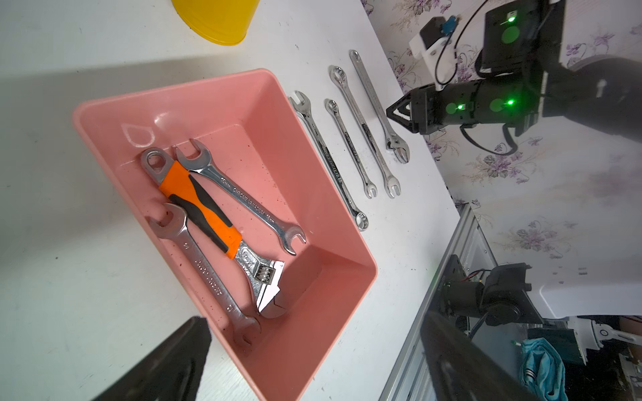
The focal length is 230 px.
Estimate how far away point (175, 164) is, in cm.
21.6
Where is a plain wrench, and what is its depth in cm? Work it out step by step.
Position in the image: (331, 105)
Opposite edges: (328, 98), (373, 196)
Apparent span = √((373 - 328)² + (196 - 98)²) = 108 px
Physical span ≈ 18.1 cm
Distance from the camera = focal length × physical span / apparent span = 230 × 18.1 / 108 = 38.5 cm
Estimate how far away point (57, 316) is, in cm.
16.1
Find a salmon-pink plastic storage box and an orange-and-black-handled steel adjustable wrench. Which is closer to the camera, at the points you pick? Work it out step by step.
Salmon-pink plastic storage box: pixel (235, 112), depth ≈ 24.7 cm
Orange-and-black-handled steel adjustable wrench: pixel (179, 187), depth ≈ 21.3 cm
Compare the depths: 21.3 < 24.7
Closer to the camera: orange-and-black-handled steel adjustable wrench
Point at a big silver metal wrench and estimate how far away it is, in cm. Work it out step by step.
Position in the image: (337, 74)
Opposite edges: (333, 65), (397, 195)
Apparent span = √((397 - 333)² + (195 - 65)²) = 145 px
Physical span ≈ 26.5 cm
Distance from the camera = focal length × physical span / apparent span = 230 × 26.5 / 145 = 42.0 cm
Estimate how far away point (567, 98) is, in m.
0.255
